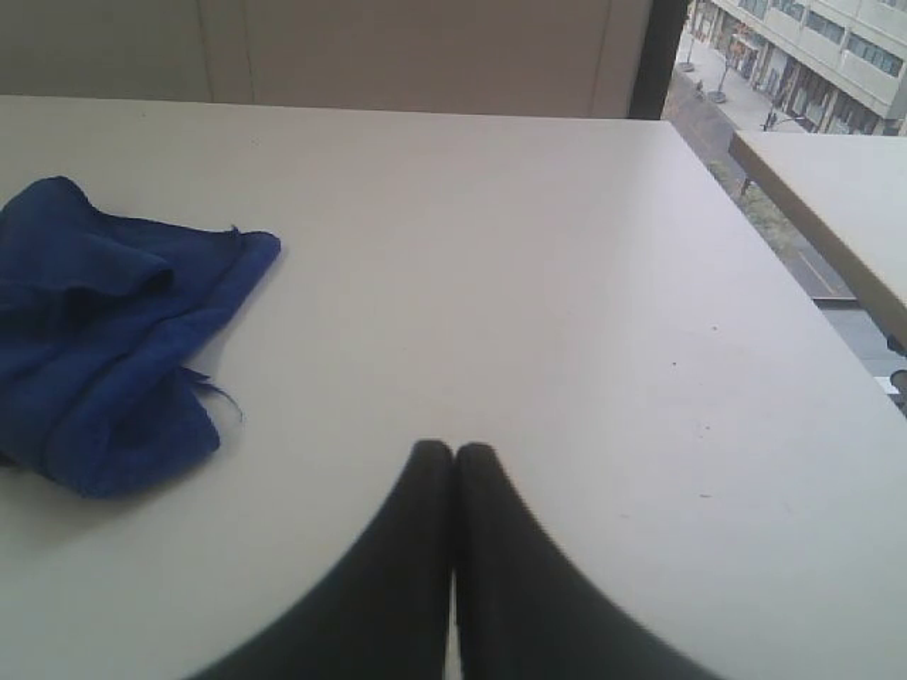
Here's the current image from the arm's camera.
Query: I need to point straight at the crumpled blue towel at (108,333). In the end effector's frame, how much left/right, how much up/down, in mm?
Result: left by 183 mm, then down by 73 mm
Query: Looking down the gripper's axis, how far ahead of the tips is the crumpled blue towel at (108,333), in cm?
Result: approximately 25.3 cm
